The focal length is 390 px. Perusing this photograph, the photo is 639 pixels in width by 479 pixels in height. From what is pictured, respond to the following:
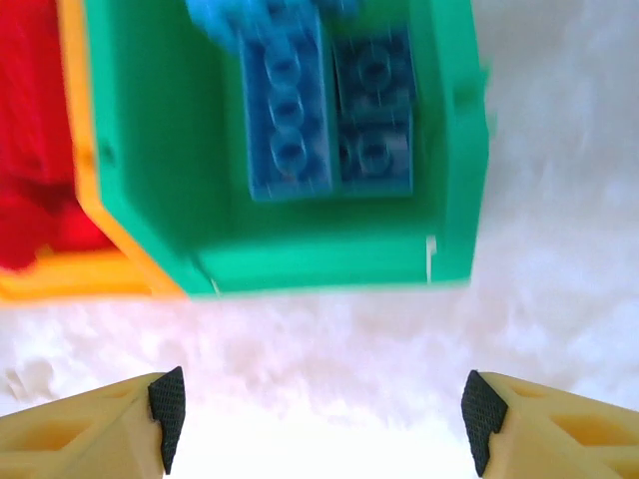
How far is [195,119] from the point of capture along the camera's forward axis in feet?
0.588

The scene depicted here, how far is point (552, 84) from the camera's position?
165 mm

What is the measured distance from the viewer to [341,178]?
16.5cm

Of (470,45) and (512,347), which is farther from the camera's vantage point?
(512,347)

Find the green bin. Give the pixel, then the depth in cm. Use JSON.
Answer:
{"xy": [300, 261], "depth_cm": 15.1}

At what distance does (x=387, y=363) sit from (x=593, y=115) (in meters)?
0.140

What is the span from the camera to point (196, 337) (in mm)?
215

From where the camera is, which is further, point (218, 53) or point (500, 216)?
point (218, 53)

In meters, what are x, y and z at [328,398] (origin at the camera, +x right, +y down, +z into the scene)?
(0.005, 0.078, 0.197)

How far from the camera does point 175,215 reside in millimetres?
160

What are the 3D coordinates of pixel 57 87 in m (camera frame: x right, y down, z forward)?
(-0.118, -0.070, 0.174)

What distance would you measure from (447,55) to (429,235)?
5.6 cm

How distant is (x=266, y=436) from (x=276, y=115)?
6.37 inches

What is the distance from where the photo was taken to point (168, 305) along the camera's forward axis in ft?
0.719

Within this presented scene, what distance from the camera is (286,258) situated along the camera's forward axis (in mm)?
152

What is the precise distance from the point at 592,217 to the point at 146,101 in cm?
18.6

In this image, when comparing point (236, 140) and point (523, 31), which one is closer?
point (523, 31)

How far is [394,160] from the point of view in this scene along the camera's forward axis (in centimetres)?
16.1
